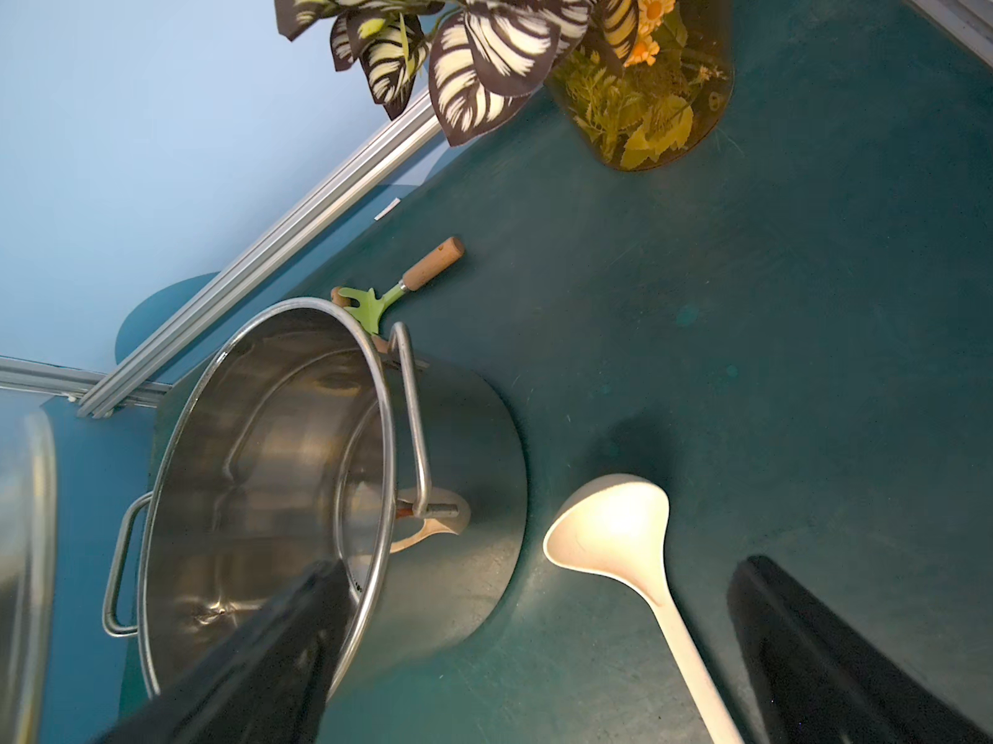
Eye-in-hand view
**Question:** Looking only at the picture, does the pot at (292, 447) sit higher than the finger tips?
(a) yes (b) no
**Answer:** a

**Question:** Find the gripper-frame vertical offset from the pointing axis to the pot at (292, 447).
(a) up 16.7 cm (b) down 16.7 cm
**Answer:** b

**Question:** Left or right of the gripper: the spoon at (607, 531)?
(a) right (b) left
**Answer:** a

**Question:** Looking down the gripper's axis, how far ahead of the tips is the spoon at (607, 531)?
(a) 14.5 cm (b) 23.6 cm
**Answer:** a

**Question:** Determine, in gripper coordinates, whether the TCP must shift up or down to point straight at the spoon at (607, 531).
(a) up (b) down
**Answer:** b

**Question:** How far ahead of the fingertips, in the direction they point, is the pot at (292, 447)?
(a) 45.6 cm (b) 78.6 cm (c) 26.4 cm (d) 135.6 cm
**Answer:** c

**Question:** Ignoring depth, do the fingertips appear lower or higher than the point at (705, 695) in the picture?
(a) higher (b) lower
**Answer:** a

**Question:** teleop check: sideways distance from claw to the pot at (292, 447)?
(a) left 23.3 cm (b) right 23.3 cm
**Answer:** a

